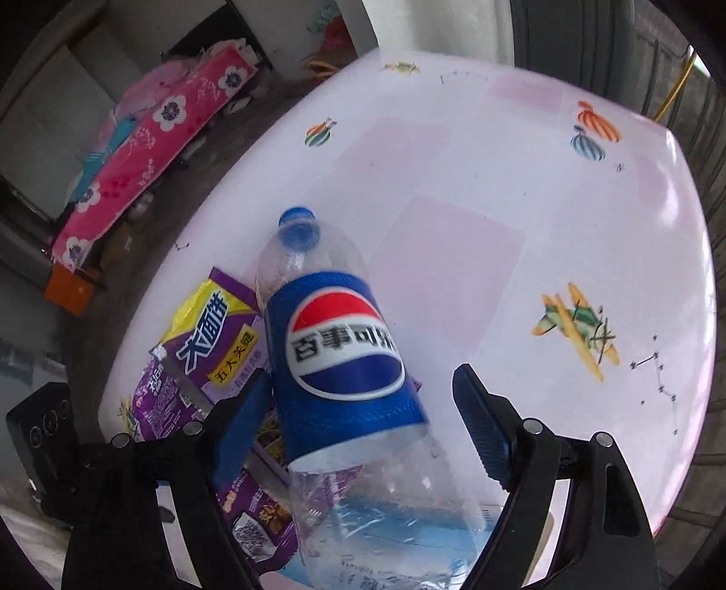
Prompt: I need the actual distance from the point at 277,329 to the point at 533,218, not the on-screen one. A rough figure will do. Tell me briefly.
Response: My estimate is 183 millimeters.

Prompt: Which is nearer to us in this shot, the point at 243,415 or the point at 533,218? Tell me briefly.
Response: The point at 243,415 sits closer.

Prompt: Can you tell me which is farther away, the point at 148,203 or the point at 418,65? Tell me briefly.
Response: It's the point at 148,203.

Prompt: what depth is the point at 171,259 at
A rough figure will do. Tell me briefly.
Response: Estimated at 275 millimeters.

Prompt: Nearer to camera: the point at 277,329, or the point at 241,126? Tell me briefly.
Response: Closer: the point at 277,329

Prompt: Straight-line distance, the point at 418,65 to the point at 243,415? A rough figure will do. Tell me briefly.
Response: I get 462 millimeters.

